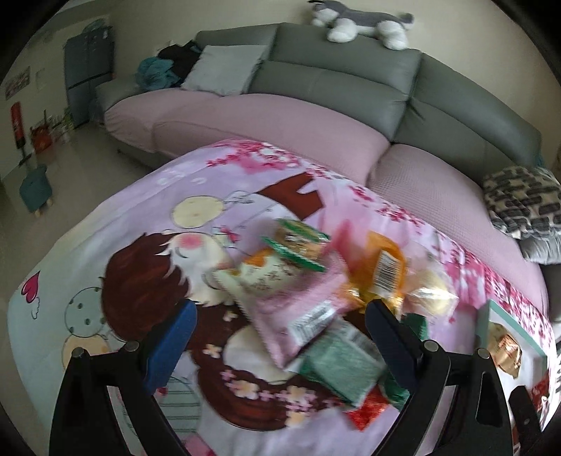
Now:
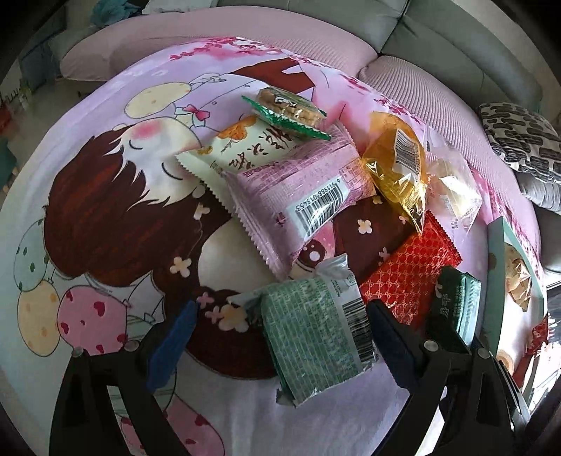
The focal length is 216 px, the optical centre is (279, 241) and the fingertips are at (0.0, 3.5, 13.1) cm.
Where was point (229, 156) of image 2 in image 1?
[252, 279]
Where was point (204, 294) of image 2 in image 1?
[227, 370]
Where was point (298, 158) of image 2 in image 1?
[298, 289]
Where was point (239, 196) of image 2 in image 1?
[257, 313]
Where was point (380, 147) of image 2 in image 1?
[365, 271]
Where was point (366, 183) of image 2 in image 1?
[351, 302]
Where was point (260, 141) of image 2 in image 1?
[275, 269]
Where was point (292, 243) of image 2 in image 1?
[291, 346]
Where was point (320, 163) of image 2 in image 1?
[313, 293]
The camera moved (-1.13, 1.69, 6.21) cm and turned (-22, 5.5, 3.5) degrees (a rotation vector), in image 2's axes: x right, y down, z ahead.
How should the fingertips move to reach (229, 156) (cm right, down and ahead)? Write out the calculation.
Same point in image 1: (252, 279)
Lens distortion: too large to triangulate
Estimated depth ≈ 12.9 cm
Right of the camera ≈ -3.2 cm
Down from the camera ≈ -5.5 cm
Offset = (right, down, depth) - fingertips = (-3.2, -5.5, 12.9) - (0.0, 3.5, 13.1) = (-3.2, -9.0, -0.2) cm
Is that point where the fingertips would close? no
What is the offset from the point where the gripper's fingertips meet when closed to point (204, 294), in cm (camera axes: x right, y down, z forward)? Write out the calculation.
Same point in image 1: (227, 370)
Lens distortion: too large to triangulate
Estimated depth ≈ 11.4 cm
Right of the camera ≈ -4.2 cm
Down from the camera ≈ 3.0 cm
Offset = (right, down, depth) - fingertips = (-4.2, 3.0, 11.4) - (0.0, 3.5, 13.1) = (-4.2, -0.5, -1.7) cm
Is that point where the fingertips would close? maybe
